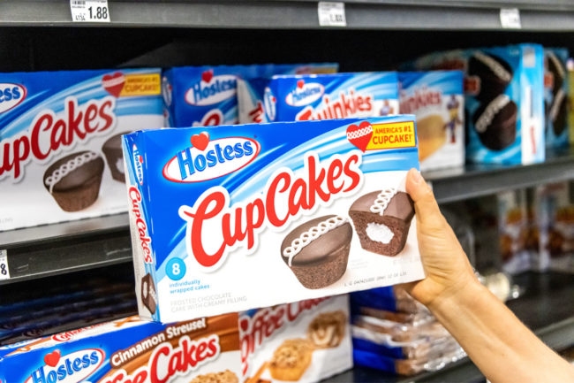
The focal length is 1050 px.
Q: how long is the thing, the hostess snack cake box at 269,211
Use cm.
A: about 24.0 cm
